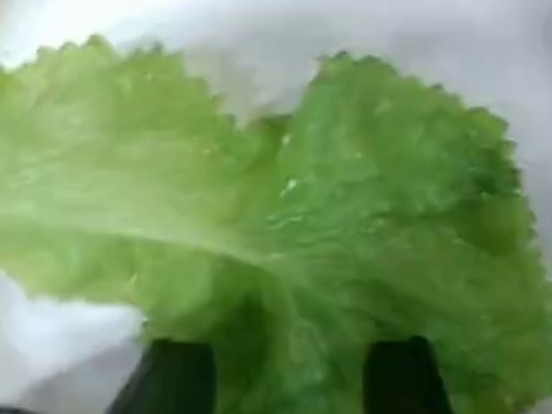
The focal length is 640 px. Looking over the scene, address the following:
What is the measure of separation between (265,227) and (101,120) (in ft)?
0.142

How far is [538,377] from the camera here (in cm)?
15.3

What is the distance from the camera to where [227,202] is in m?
0.147

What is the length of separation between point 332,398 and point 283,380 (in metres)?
0.013

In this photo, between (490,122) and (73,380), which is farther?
(73,380)

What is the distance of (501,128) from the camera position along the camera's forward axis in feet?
0.500

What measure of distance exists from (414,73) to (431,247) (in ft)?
0.138

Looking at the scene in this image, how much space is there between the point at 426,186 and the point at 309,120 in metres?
0.032

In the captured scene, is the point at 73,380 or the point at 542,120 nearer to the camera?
the point at 542,120

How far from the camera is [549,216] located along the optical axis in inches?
6.23

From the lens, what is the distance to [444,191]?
150 millimetres

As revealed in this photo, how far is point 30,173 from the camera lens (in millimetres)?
139

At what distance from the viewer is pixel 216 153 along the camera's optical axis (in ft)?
0.474

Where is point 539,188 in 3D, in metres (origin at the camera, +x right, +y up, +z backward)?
(0.067, 0.005, -0.157)

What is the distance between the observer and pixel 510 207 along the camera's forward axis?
0.506ft

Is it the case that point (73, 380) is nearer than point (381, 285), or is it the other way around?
point (381, 285)

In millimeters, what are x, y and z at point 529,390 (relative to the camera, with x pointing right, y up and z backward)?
(62, -45, -154)

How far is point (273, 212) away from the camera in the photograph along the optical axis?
0.149m

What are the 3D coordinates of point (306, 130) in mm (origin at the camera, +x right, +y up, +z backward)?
(7, 17, -144)

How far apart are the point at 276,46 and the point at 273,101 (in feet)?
0.042
